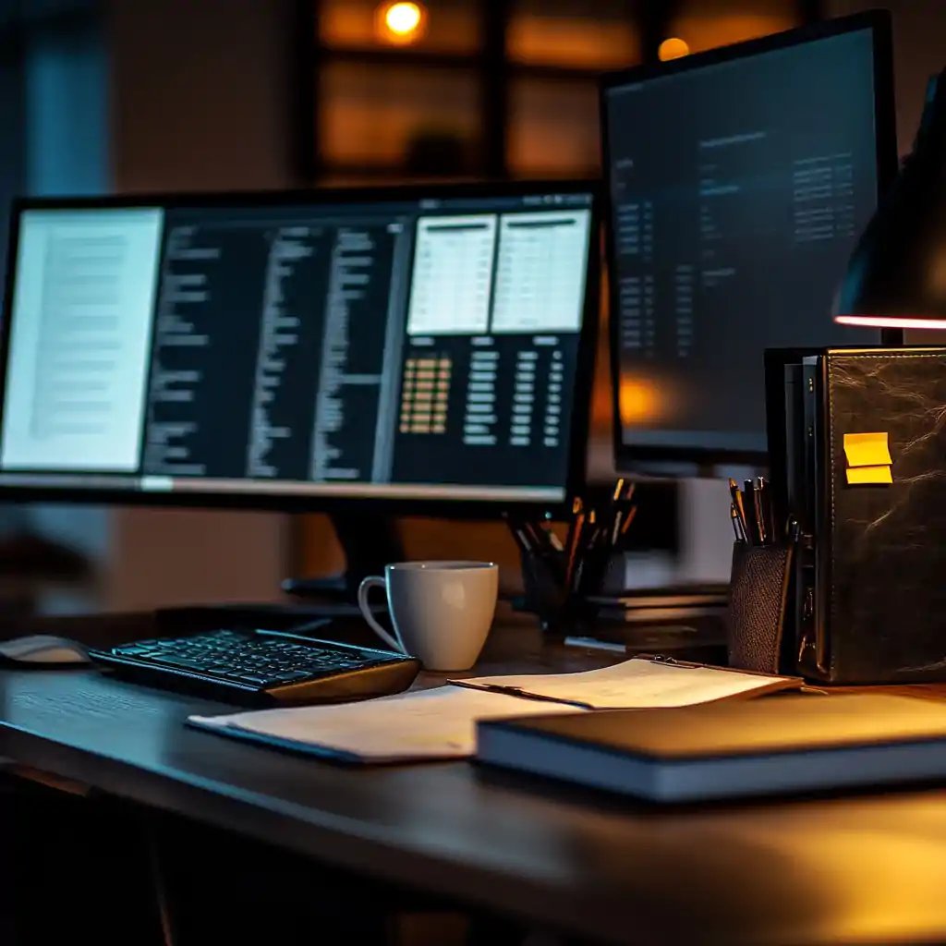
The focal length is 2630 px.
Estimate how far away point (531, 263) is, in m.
2.420
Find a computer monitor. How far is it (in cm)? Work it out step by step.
Position in the image: (734, 228)
Endpoints: (655, 470), (806, 28)
Span in pixels = sqrt((806 - 655)^2 + (470 - 28)^2) = 467 px
Real span ≈ 41.9 cm
Distance from the camera = focal length * real span / span in pixels = 2630 * 41.9 / 467 = 236.0 cm
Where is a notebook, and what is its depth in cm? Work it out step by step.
Position in the image: (480, 700)
Endpoints: (192, 723), (797, 681)
Span in pixels = sqrt((797 - 192)^2 + (723 - 681)^2) = 606 px
Real span ≈ 41.4 cm
Distance from the camera = focal length * real span / span in pixels = 2630 * 41.4 / 606 = 179.7 cm
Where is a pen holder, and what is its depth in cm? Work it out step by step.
Position in the image: (760, 608)
Endpoints: (760, 545), (760, 672)
Span in pixels = 672 - 545 = 127 px
Real span ≈ 9.7 cm
Distance from the camera = focal length * real span / span in pixels = 2630 * 9.7 / 127 = 200.9 cm
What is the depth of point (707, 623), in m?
2.290
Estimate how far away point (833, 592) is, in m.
1.959
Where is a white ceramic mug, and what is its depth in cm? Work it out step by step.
Position in the image: (435, 609)
Endpoints: (357, 601), (494, 613)
Span in pixels = sqrt((494 - 357)^2 + (613 - 601)^2) = 138 px
Real span ≈ 10.9 cm
Distance from the camera = focal length * real span / span in pixels = 2630 * 10.9 / 138 = 207.7 cm
